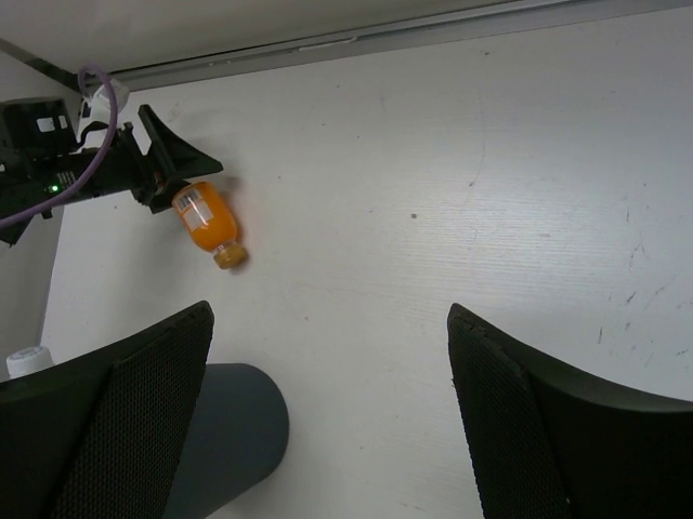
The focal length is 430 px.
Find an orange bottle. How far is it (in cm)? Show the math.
Location: (198, 204)
Opposite edges: (188, 186), (235, 265)
Span in pixels = √((235 − 188)² + (265 − 186)²) = 92 px
Real span ≈ 12.4 cm
Distance from the camera = focal length × real span / span in pixels = 430 × 12.4 / 92 = 58.0 cm
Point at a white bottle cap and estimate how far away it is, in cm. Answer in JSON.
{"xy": [27, 361], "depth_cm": 34.6}
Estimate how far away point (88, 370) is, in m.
0.086
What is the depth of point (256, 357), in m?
0.577
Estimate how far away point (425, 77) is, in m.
0.520
